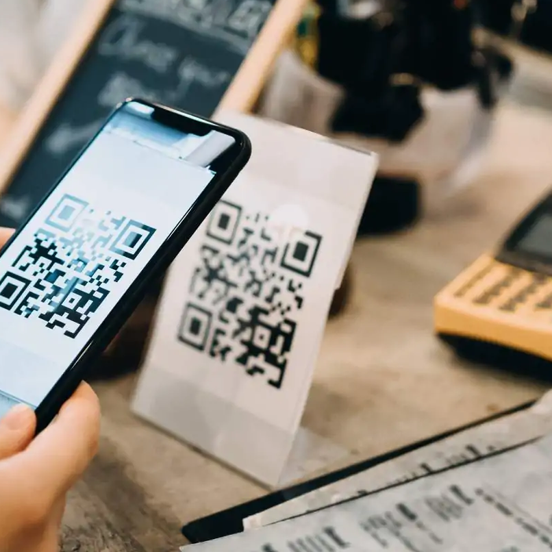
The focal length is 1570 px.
Input: depth from camera for the white paper qr code stand
Output: The camera is 27.8 inches from the white paper qr code stand.
Input: What's the 3D distance the black phone case near (121, 306) to the white paper qr code stand near (257, 305)?
Output: Straight line: 3.6 inches.
Input: Distance of the black phone case from the lens?
Output: That's 24.9 inches.
Input: Which is the more distant of point (390, 79) and point (190, 494)?
Output: That would be point (390, 79).
Input: Could you check which is nearer to the camera, point (261, 271) or point (415, 145)?
Output: Looks like point (261, 271).
Input: distance point (415, 145) and point (190, 494)
Output: Close to 11.5 inches.
Input: What's the length of the vector from point (261, 271) to point (390, 79)?
Output: It's about 7.6 inches.
